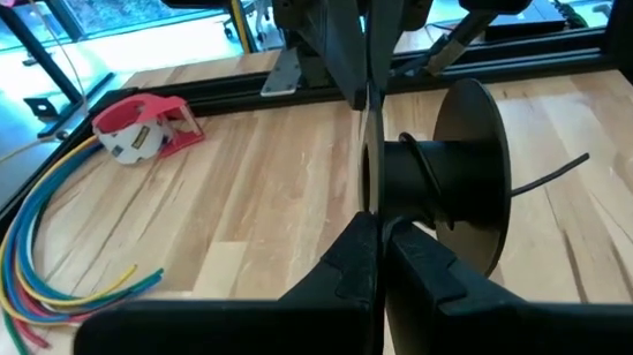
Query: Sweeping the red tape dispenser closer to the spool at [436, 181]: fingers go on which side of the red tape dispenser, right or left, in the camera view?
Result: left
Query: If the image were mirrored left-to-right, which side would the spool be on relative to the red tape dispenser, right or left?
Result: left
